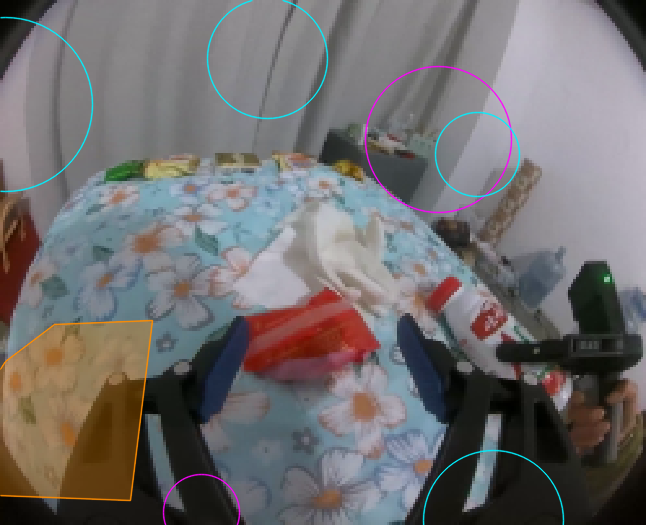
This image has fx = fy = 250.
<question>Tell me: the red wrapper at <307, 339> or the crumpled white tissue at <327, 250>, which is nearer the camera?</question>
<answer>red wrapper</answer>
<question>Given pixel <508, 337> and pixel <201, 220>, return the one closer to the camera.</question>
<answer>pixel <508, 337></answer>
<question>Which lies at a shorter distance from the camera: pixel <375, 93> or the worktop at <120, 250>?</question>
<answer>worktop at <120, 250></answer>
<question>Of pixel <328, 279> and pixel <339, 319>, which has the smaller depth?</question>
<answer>pixel <339, 319></answer>
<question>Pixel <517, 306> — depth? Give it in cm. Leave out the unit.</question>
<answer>124.3</answer>
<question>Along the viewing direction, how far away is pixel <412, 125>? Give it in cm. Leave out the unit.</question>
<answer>129.5</answer>
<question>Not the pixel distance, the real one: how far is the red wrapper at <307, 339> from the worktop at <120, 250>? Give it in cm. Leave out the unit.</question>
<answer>19.3</answer>
